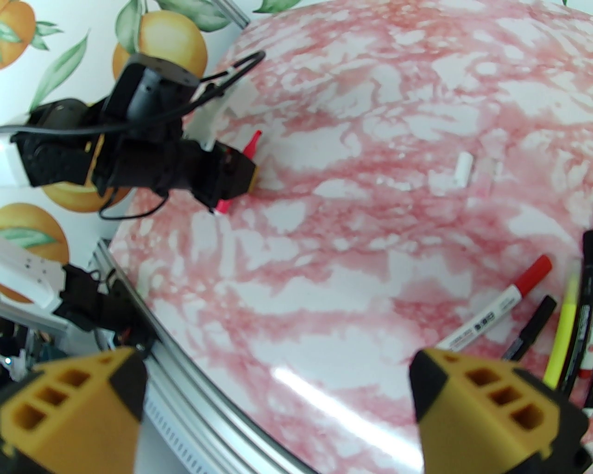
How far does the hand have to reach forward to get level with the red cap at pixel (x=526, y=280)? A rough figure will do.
In the pointing direction, the distance still to close between the jaws and the red cap at pixel (x=526, y=280) is 75 millimeters.
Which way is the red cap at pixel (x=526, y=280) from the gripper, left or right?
The lateral correction needed for the red cap at pixel (x=526, y=280) is to the right.
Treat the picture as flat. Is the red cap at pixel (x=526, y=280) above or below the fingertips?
The red cap at pixel (x=526, y=280) appears above the fingertips in the picture.
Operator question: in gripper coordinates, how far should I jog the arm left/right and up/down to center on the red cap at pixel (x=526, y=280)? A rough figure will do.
The in-plane displacement from the gripper axis to the red cap at pixel (x=526, y=280) amounts to 187 millimeters right and 33 millimeters down.
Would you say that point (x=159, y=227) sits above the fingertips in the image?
Yes.
